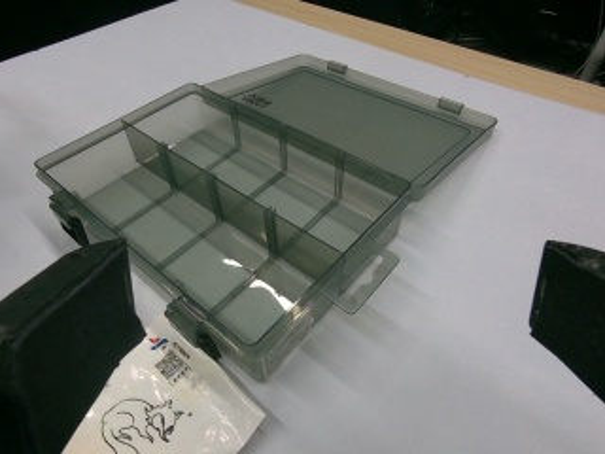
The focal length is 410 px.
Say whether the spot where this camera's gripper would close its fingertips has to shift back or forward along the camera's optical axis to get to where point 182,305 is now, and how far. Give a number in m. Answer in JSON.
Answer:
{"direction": "forward", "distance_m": 0.074}

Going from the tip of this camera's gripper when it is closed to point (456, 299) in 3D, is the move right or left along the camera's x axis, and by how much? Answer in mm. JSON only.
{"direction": "right", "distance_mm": 77}

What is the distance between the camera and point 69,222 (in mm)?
235

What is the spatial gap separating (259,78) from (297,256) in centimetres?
21.0

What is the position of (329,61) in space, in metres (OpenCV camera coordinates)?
(0.026, -0.159, 0.394)

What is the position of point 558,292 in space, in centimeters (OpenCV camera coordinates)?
(4.9, 1.3, 8.0)

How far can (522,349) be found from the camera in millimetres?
206

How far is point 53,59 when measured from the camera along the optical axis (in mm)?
443

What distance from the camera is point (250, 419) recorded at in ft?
0.575

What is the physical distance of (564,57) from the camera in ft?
5.222

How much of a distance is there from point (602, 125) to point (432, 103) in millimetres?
133

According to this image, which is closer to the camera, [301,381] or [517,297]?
[301,381]

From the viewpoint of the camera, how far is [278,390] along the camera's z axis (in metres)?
0.195

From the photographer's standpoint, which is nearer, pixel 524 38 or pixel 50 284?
pixel 50 284

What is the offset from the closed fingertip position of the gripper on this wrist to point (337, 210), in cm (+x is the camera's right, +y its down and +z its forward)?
(1.6, -1.7, 16.0)

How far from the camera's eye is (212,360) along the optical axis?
0.195m

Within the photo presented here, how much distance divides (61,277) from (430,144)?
289 mm

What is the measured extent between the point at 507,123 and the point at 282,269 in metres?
0.228

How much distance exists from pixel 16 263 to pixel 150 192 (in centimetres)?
9.4

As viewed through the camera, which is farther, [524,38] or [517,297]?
[524,38]

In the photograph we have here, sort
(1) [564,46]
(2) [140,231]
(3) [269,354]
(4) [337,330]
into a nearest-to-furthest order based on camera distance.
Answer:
(3) [269,354] → (4) [337,330] → (2) [140,231] → (1) [564,46]

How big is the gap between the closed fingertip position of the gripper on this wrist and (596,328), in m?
0.061

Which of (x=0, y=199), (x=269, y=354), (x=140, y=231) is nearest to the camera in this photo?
(x=269, y=354)

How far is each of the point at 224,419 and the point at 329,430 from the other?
0.047 meters

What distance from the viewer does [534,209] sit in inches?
10.61

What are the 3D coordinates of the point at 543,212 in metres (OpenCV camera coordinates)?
(0.156, -0.009, 0.268)

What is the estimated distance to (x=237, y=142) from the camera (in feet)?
1.050
